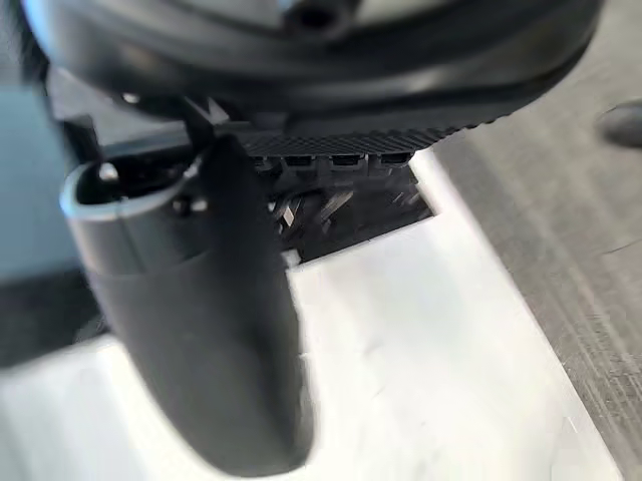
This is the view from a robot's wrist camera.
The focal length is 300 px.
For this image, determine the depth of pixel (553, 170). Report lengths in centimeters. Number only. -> 53.5
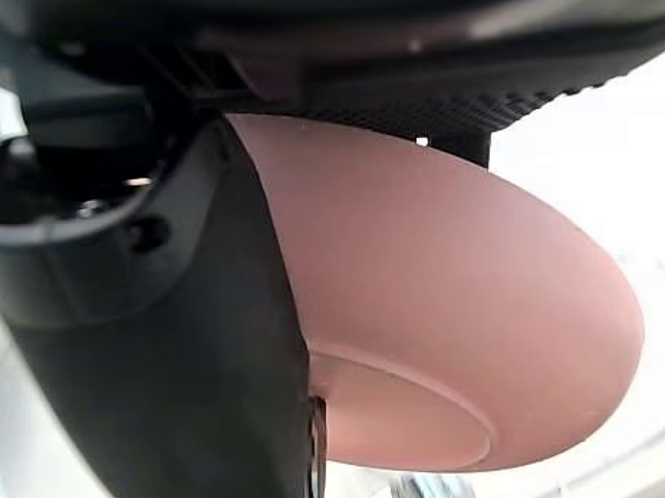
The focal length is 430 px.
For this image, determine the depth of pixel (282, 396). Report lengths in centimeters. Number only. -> 6.7
